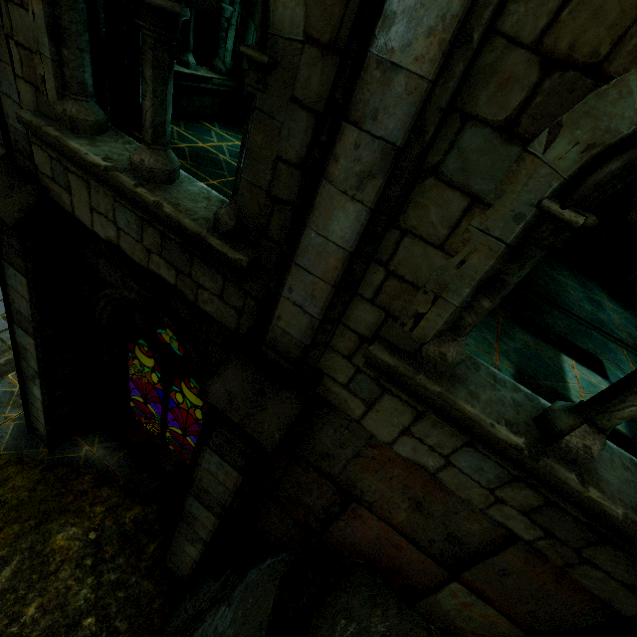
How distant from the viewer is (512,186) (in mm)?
1569

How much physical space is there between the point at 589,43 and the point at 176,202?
105 inches

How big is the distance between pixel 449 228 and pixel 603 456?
1967 millimetres

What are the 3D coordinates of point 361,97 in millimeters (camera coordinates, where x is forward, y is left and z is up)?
(1577, -214, 1097)

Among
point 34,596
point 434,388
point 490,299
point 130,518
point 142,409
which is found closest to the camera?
point 490,299

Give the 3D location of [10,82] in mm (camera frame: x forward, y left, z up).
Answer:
(3068, 2968, 2277)

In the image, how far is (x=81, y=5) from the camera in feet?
8.16

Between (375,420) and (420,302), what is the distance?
1.21 m

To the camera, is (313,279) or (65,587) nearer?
(313,279)

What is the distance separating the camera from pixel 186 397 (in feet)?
26.7

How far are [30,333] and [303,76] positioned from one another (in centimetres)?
526

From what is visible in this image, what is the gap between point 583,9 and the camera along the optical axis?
4.00ft

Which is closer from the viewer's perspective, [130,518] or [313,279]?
[313,279]

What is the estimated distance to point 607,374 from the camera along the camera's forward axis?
5.35 m

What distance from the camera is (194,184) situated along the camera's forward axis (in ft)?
9.86

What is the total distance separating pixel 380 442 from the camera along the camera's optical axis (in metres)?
2.88

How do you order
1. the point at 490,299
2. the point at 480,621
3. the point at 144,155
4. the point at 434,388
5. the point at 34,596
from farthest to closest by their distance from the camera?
the point at 34,596 → the point at 480,621 → the point at 144,155 → the point at 434,388 → the point at 490,299

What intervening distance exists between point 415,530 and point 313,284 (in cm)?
260

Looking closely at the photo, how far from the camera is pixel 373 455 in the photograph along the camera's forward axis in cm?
296

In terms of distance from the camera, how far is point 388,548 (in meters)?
3.26

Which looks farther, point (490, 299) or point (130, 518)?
point (130, 518)

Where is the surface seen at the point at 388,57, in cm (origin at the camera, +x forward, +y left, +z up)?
(146, -32, 119)

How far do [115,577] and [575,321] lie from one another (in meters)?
9.58
